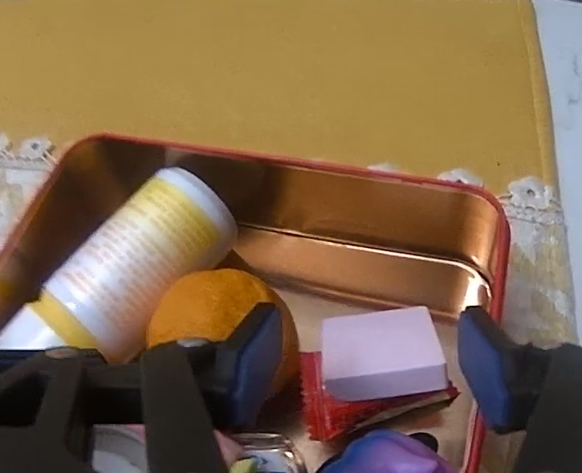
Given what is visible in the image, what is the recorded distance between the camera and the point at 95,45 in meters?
0.397

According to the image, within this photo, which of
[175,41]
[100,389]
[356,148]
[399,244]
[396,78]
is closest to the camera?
[100,389]

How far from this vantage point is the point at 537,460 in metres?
0.062

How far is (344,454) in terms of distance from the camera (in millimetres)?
169

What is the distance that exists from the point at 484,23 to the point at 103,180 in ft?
0.825

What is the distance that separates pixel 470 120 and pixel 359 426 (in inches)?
7.05

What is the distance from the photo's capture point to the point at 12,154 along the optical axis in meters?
0.343

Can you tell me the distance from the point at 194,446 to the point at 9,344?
6.57 inches

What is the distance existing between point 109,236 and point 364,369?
109mm

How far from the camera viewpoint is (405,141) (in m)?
0.303

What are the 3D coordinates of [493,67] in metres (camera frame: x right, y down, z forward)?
(0.117, -0.099, 0.326)

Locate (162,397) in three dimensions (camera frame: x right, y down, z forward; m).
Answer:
(-0.019, 0.023, 0.082)

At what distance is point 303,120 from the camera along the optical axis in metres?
0.323

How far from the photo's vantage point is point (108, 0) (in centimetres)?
43.1

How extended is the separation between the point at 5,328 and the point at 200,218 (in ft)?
0.298

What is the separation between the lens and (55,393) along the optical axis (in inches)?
3.20

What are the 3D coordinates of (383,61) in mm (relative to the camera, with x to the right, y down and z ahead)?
(54, -104, 341)

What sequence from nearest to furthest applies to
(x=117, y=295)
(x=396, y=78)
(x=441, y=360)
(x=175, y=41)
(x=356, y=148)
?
(x=441, y=360) → (x=117, y=295) → (x=356, y=148) → (x=396, y=78) → (x=175, y=41)

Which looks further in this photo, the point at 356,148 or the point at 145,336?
the point at 356,148

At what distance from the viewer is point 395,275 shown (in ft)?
0.813

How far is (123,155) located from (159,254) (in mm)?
53

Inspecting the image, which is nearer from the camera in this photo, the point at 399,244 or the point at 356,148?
the point at 399,244

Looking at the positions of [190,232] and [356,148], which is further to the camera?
[356,148]
